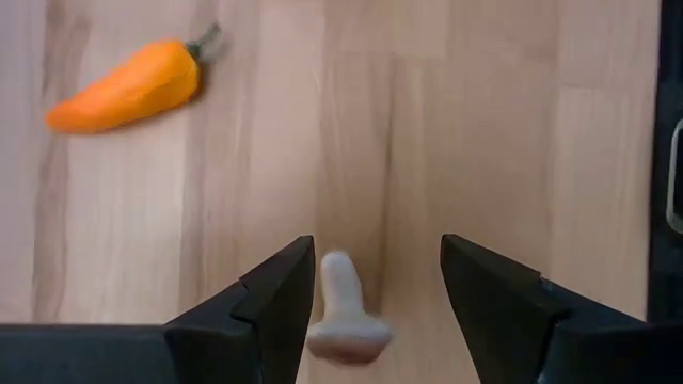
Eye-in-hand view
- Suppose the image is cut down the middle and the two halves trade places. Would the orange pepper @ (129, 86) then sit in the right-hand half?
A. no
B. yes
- B
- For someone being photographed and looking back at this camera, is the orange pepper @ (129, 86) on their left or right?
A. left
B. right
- B
